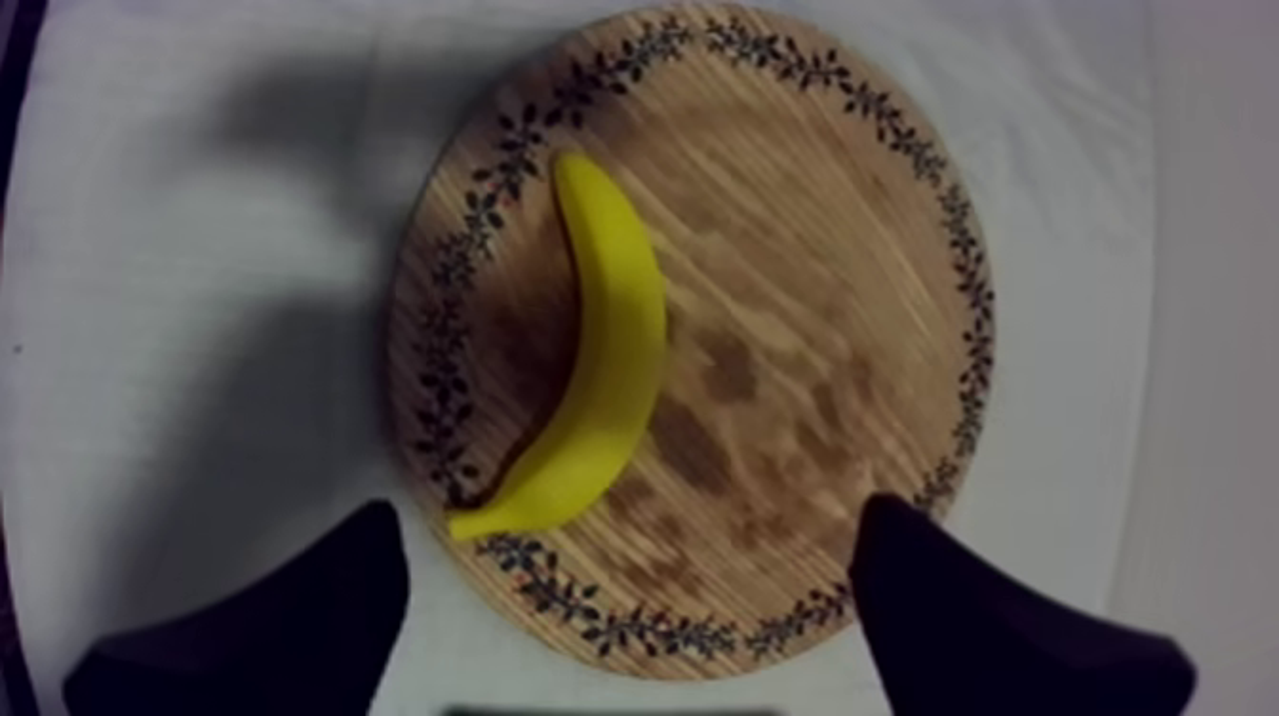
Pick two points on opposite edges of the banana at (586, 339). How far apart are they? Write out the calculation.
True size: about 12.5 cm
Edges: (528, 532), (629, 200)
Size in the image = sqrt((629 - 528)^2 + (532 - 200)^2) = 347 px
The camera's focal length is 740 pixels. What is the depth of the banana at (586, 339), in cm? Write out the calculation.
Distance from the camera = focal length * true size / size in the image = 740 * 12.5 / 347 = 26.7 cm
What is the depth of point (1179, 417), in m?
0.446
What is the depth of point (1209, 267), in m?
0.424
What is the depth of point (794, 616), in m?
0.335
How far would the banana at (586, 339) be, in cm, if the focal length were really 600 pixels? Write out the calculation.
Distance from the camera = focal length * true size / size in the image = 600 * 12.5 / 347 = 21.6 cm
